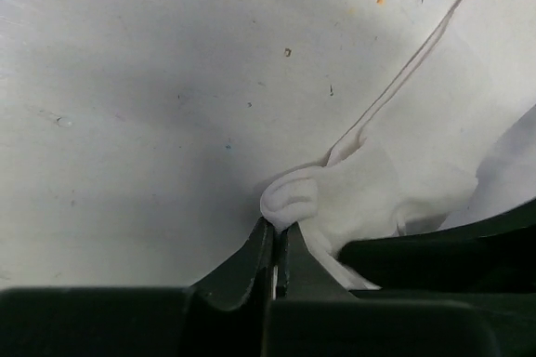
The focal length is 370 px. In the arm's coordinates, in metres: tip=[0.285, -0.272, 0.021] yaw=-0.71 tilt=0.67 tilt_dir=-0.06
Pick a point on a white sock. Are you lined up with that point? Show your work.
White sock: pixel (516, 34)
Where the gripper would land, going straight down: (268, 213)
Offset right in the image ≈ 0.147 m
Offset up in the image ≈ 0.065 m
Image right, in the arm's axes = (cos(yaw), sin(yaw)) = (cos(-0.71), sin(-0.71)) = (0.758, -0.652)
Image up, in the arm's axes = (-sin(yaw), cos(yaw)) = (0.652, 0.758)
Move = offset right × image right + offset up × image up = 0.147 × (0.758, -0.652) + 0.065 × (0.652, 0.758) = (0.154, -0.047) m
Goal = tip + move = (0.285, -0.272) + (0.154, -0.047) = (0.439, -0.319) m
Distance to move = √(0.154² + (-0.047)²) = 0.161 m
Lined up (within 0.02 m)? 0.161 ≥ 0.02, so no
